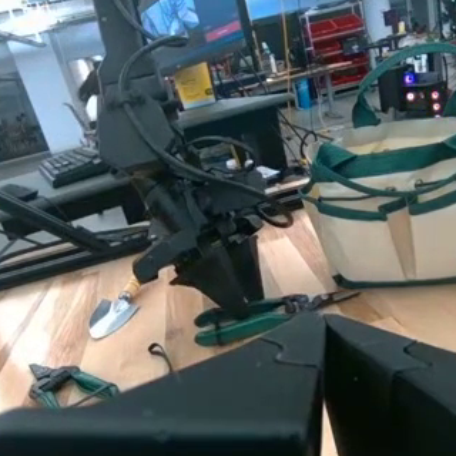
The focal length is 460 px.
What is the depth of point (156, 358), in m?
0.446
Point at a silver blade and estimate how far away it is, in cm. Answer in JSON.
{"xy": [114, 311], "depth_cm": 53.7}
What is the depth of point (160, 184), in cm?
44.1
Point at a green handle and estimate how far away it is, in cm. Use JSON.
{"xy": [225, 335], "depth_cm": 44.2}
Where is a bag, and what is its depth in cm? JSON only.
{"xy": [422, 188], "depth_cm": 40.5}
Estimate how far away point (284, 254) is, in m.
0.608
